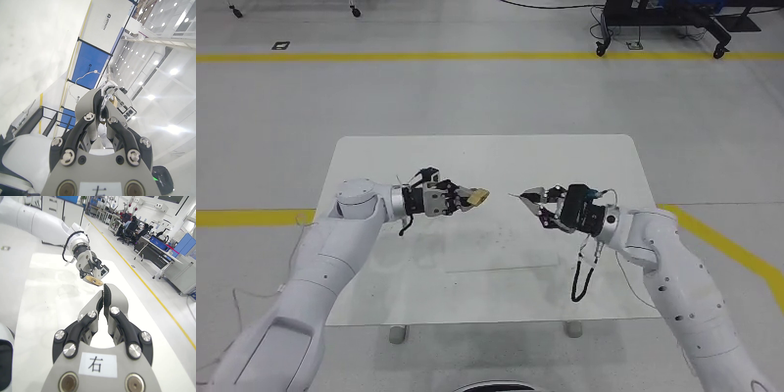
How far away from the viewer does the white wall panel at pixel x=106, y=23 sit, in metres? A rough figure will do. Approximately 2.4 m
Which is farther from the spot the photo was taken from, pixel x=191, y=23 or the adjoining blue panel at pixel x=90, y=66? Pixel x=191, y=23
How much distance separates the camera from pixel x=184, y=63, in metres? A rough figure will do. Approximately 5.0 m
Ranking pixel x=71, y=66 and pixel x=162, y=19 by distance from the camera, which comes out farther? Pixel x=162, y=19
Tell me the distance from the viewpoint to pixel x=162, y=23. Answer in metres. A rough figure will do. Approximately 6.6 m
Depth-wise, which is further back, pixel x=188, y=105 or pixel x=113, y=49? Pixel x=188, y=105
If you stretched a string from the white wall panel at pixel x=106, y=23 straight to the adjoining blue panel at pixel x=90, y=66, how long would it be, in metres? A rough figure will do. Approximately 1.3 m
